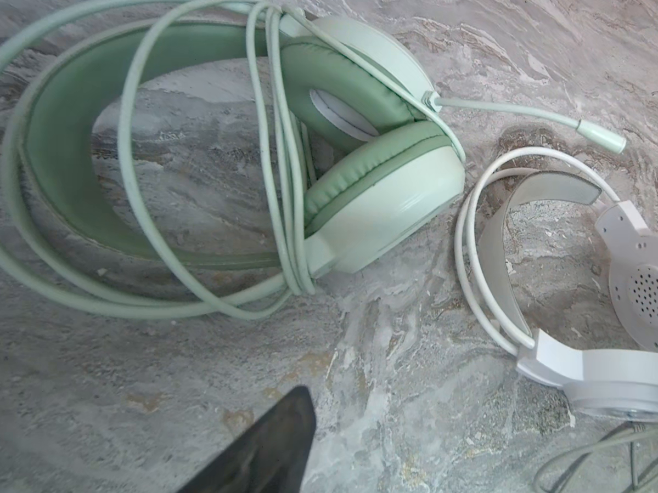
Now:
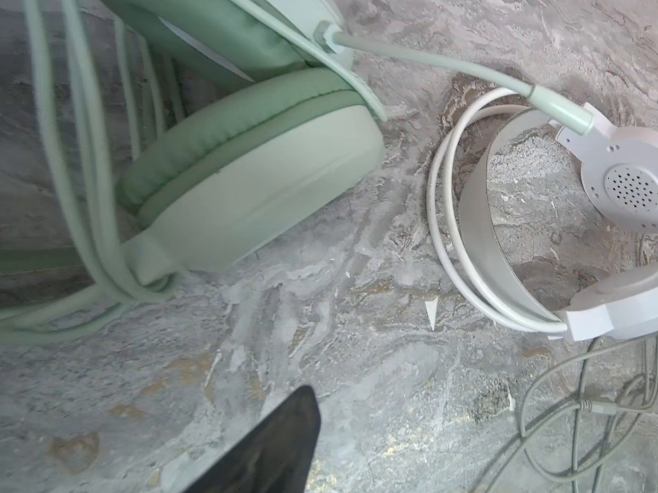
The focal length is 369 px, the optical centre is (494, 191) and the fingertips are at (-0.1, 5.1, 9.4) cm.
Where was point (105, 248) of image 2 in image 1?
[293, 242]
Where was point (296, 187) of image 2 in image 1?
[407, 205]
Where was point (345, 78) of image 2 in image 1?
[442, 127]
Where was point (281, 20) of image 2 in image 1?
[405, 90]
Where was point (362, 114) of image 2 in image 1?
[451, 152]
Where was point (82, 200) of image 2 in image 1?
[281, 210]
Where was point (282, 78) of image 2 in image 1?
[407, 126]
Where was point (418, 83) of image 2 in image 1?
[473, 142]
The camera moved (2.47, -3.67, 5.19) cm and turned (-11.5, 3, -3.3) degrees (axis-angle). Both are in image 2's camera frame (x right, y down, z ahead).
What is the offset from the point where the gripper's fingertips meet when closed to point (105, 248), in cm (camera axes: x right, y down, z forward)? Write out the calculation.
Match in image 1: (293, 242)
Lens distortion: small
With the camera's turn undone = (293, 242) rotated by (11.5, -3, 3.3) degrees = (268, 156)
Shift in x = 268 − 105 = 163 px
Pixels from centre = 268 − 494 = -226 px
Depth = (focal length × move right − pixels from centre × move ahead) / shift = (369 × 2.47 − (-226) × 5.19) / 163 = (911.43 − (-1172.94)) / 163 = 2084.37 / 163 = 12.8 cm
Right of the camera ≈ -13.5 cm
Down from the camera ≈ 1.8 cm
Offset = (right, down, depth) − fingertips = (-13.5, 1.8, 12.8) − (-0.1, 5.1, 9.4) = (-13.4, -3.3, 3.4) cm
Between the fingers? no
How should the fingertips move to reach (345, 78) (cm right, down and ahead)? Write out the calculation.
Match in image 1: (442, 127)
Lens distortion: small
With the camera's turn undone = (442, 127) rotated by (11.5, -3, 3.3) degrees = (425, 42)
Shift in x = 425 − 345 = 80 px
Pixels from centre = 425 − 494 = -69 px
Depth = (focal length × move right − pixels from centre × move ahead) / shift = (369 × 2.47 − (-69) × 5.19) / 80 = (911.43 − (-358.11)) / 80 = 1269.54 / 80 = 15.9 cm
Right of the camera ≈ -6.4 cm
Down from the camera ≈ -4.6 cm
Offset = (right, down, depth) − fingertips = (-6.4, -4.6, 15.9) − (-0.1, 5.1, 9.4) = (-6.3, -9.7, 6.5) cm
Between the fingers? no
